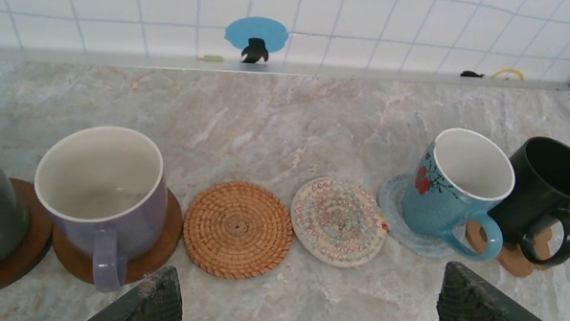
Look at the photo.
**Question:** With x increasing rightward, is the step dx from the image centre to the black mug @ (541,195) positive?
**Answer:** Yes

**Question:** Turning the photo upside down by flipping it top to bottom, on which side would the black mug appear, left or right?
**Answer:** Right

